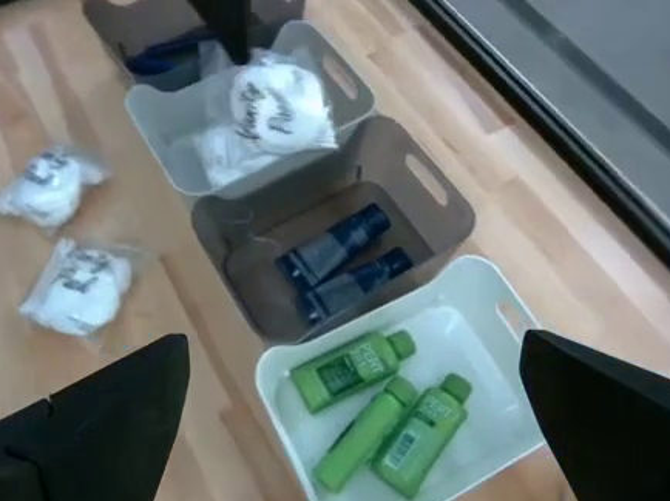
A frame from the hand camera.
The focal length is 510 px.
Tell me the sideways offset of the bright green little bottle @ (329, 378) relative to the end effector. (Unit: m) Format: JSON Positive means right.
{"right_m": -0.003}
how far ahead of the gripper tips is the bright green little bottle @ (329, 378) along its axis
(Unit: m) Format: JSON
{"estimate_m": 0.239}
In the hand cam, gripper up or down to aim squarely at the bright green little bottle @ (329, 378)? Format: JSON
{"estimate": "down"}
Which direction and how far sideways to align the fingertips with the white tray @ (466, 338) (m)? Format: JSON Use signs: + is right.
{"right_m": 0.116}
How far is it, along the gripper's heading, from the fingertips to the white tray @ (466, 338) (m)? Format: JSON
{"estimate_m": 0.289}
